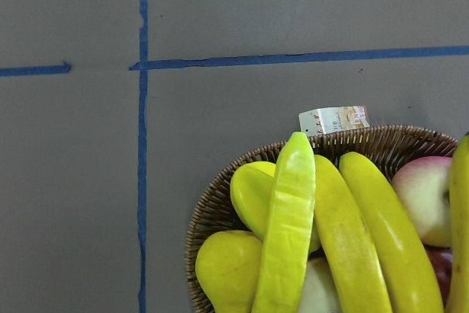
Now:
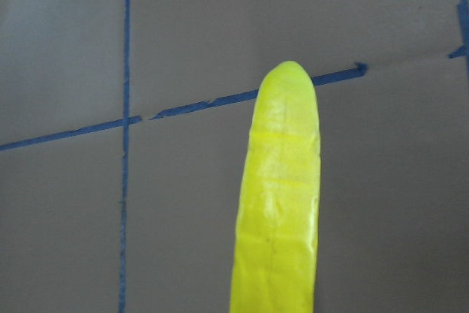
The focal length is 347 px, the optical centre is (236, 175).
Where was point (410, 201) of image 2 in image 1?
[88, 180]
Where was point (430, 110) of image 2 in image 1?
[111, 110]
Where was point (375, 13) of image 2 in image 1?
[83, 20]
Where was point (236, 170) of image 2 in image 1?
out of view
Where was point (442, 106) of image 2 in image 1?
[119, 108]
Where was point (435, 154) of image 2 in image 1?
[110, 145]
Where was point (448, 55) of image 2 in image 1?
[128, 68]
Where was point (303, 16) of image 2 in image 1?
[27, 9]
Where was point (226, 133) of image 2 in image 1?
out of view
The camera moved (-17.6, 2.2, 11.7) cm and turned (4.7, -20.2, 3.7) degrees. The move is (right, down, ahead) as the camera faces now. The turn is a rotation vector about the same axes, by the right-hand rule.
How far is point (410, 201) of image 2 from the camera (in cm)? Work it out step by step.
Match in image 1: (88, 180)
Lens distortion: small
Without the rotation = (88, 180) rotated by (-4.7, 20.2, -3.7) degrees = (219, 212)
Disparity in x = 219 - 410 = -191 px
Pixels from centre = 219 - 236 = -17 px
Depth = (focal length × move right - pixels from centre × move ahead) / disparity = (347 × (-17.6) - (-17) × 11.7) / (-191) = (-6107.2 - (-198.9)) / (-191) = -5908.3 / (-191) = 30.9 cm
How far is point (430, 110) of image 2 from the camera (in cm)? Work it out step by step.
Match in image 1: (111, 110)
Lens distortion: small
Without the rotation = (111, 110) rotated by (-4.7, 20.2, -3.7) degrees = (236, 146)
Disparity in x = 236 - 430 = -194 px
Pixels from centre = 236 - 236 = 0 px
Depth = (focal length × move right - pixels from centre × move ahead) / disparity = (347 × (-17.6) - 0 × 11.7) / (-194) = (-6107.2 - 0) / (-194) = -6107.2 / (-194) = 31.5 cm
